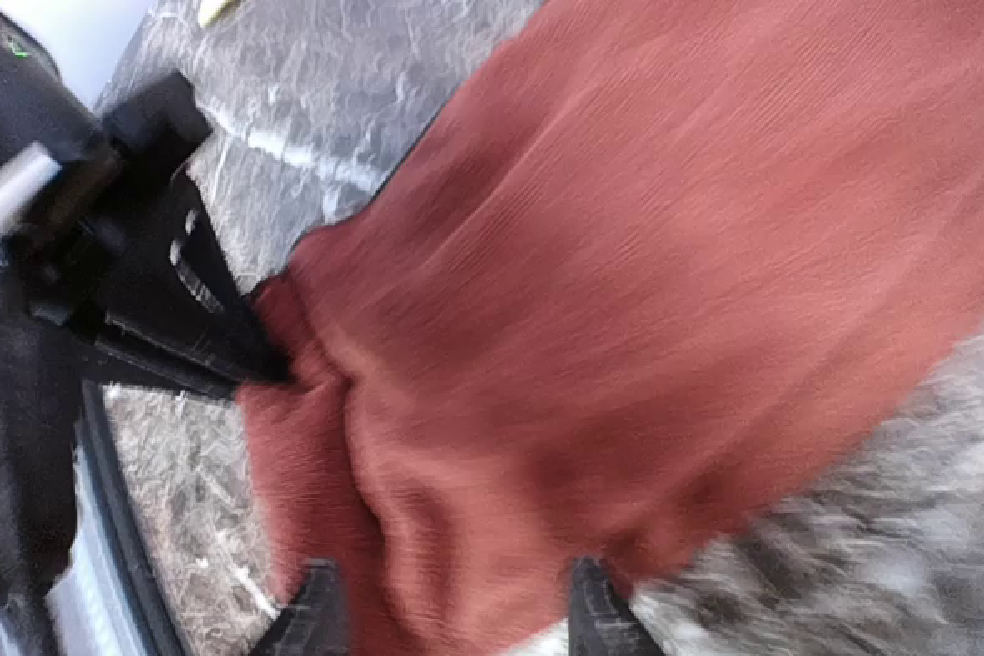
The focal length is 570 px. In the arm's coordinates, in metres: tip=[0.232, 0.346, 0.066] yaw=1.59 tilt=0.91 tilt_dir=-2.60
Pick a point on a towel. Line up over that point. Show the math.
Towel: pixel (685, 242)
Spot straight below the gripper: (545, 555)
Offset right in the image ≈ 0.040 m
Offset up in the image ≈ 0.070 m
Image right, in the arm's axes = (cos(yaw), sin(yaw)) = (cos(1.59), sin(1.59)) = (-0.019, 1.000)
Image up, in the arm's axes = (-sin(yaw), cos(yaw)) = (-1.000, -0.019)
Move = offset right · image right + offset up · image up = 0.040 · (-0.019, 1.000) + 0.070 · (-1.000, -0.019) = (-0.071, 0.039) m
New position = tip + move = (0.232, 0.346) + (-0.071, 0.039) = (0.161, 0.385) m
Length of the move = √((-0.071)² + 0.039²) = 0.081 m
Already lined up (within 0.02 m)? 0.081 ≥ 0.02, so no
